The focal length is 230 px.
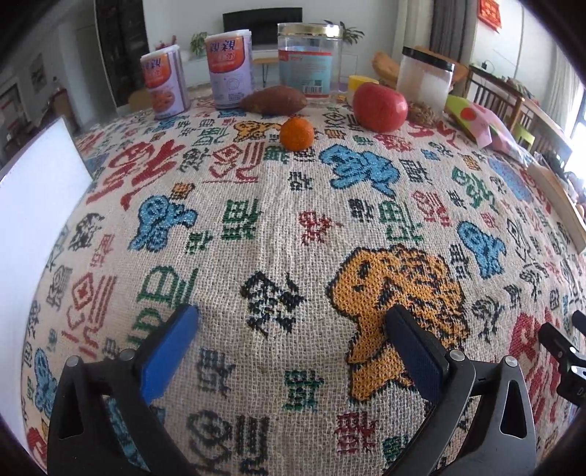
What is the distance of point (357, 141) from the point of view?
0.702ft

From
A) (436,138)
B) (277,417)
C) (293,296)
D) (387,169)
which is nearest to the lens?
(277,417)

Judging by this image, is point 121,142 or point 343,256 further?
point 121,142

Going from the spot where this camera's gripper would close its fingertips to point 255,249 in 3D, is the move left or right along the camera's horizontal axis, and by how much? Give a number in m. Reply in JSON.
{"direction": "left", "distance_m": 0.020}

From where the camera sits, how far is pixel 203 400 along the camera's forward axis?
8.3 cm

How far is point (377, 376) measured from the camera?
0.090 metres

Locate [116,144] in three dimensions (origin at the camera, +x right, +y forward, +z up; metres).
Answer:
(-0.269, 0.250, 0.152)

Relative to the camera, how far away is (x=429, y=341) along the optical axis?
0.071m

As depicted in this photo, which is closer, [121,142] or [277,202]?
[277,202]

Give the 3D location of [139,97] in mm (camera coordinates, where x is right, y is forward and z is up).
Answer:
(-1716, 1759, 1658)

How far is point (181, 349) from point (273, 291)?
57 millimetres

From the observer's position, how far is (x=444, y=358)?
6.0 cm

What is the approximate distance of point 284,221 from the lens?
146mm

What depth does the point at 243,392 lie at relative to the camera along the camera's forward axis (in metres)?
0.087

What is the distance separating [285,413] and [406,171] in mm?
210

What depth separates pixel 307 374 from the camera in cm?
9.3

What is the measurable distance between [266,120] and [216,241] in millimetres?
183

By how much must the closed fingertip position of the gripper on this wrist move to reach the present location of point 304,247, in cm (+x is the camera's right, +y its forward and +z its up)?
(0.9, 0.6, 3.2)

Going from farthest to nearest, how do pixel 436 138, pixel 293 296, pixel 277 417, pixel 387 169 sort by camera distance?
pixel 436 138, pixel 387 169, pixel 293 296, pixel 277 417

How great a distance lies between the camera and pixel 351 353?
0.098 metres

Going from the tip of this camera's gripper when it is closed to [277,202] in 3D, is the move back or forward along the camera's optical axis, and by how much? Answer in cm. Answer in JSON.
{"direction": "forward", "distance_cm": 2.6}

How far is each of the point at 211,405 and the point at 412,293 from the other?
0.123 metres

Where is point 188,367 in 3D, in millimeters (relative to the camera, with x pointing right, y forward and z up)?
(-51, 93, -62)

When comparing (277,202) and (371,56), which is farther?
(371,56)

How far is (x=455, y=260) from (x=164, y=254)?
0.200m

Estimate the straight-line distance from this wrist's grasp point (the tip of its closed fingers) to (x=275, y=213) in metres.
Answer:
0.058

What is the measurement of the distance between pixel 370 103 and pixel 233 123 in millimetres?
163
